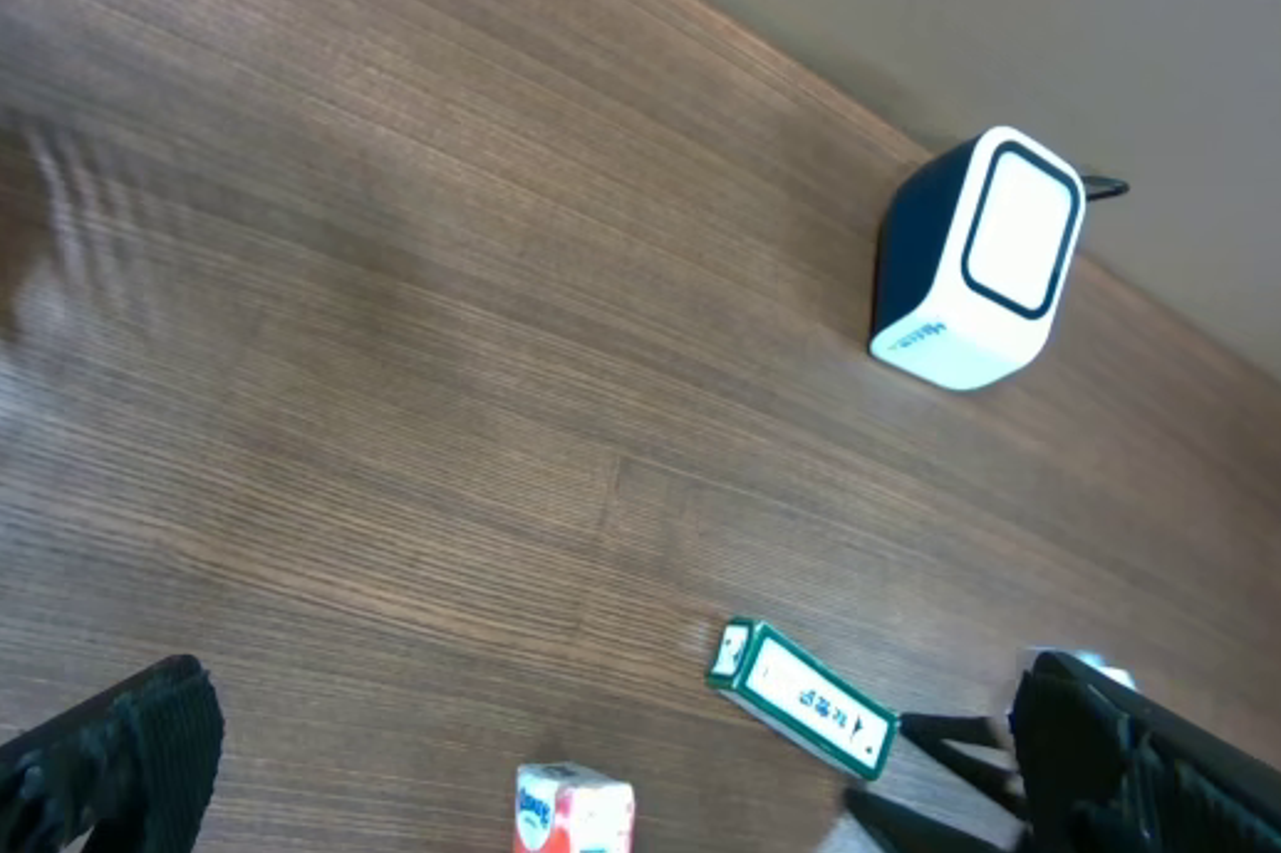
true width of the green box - 1.5 in
